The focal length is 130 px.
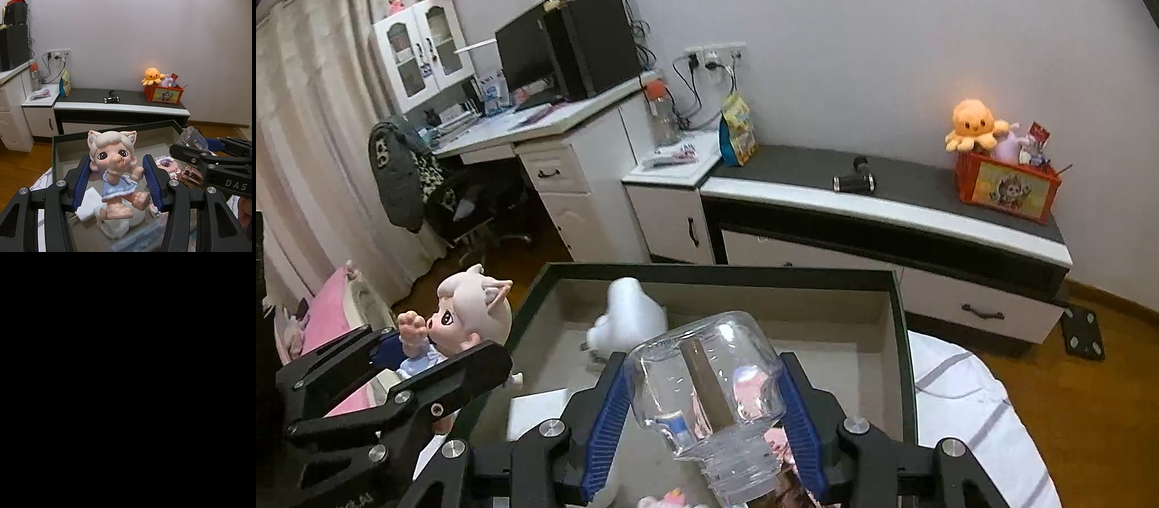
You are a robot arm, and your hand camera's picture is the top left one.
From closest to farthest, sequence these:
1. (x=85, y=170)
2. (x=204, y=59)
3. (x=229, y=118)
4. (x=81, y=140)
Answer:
(x=85, y=170), (x=81, y=140), (x=204, y=59), (x=229, y=118)

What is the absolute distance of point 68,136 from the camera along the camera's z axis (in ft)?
0.755

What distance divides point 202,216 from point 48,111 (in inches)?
42.68

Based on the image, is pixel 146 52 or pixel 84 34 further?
pixel 146 52

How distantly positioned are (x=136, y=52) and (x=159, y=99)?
47.9 centimetres

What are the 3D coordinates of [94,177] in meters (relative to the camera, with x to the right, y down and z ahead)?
(-0.028, 0.046, 0.110)

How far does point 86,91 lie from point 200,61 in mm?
1256

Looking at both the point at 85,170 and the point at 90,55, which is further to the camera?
the point at 90,55

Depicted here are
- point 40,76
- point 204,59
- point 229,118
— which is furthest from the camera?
point 229,118

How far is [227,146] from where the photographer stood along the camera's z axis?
0.483 feet

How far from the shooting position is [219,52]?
1.094 meters

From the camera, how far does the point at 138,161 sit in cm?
27.4

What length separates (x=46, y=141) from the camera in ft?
3.660

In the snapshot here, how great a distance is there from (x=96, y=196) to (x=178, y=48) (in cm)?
136.5

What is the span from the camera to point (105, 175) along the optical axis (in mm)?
95

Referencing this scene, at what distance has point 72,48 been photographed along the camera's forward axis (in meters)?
0.960

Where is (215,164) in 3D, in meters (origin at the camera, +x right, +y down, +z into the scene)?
(0.081, 0.035, 0.096)

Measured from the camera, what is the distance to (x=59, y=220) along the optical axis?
0.045 m

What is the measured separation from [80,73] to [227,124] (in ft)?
7.850

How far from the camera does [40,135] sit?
1.059 m

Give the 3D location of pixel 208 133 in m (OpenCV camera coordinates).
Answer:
(1.186, 0.113, 1.630)

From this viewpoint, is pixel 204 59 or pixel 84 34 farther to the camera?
pixel 204 59

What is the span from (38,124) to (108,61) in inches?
33.09
